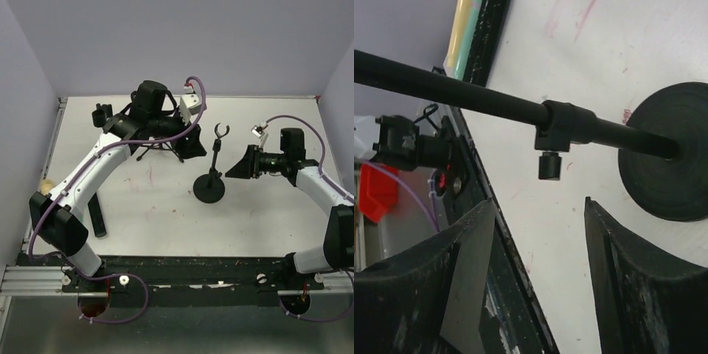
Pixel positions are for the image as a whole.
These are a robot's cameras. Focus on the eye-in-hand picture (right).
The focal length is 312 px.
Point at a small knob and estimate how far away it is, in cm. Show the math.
Pixel: (550, 166)
Edge pixels: (549, 179), (550, 152)
Size in the image = √((550 - 549)² + (179 - 152)²) = 27 px
Physical size ≈ 1.5 cm
Depth = focal length × physical size / size in the image = 312 × 1.5 / 27 = 17.3 cm
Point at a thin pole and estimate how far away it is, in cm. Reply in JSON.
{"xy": [455, 93], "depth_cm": 13.6}
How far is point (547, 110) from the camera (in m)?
0.17
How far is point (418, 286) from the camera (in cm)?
6.2
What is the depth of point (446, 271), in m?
0.08
